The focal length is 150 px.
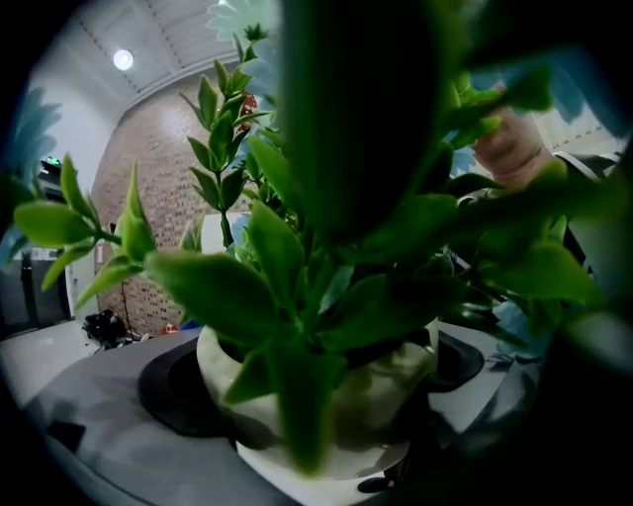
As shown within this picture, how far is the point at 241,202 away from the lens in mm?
1510

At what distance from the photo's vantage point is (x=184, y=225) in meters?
1.41

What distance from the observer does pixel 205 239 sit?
135.6 cm
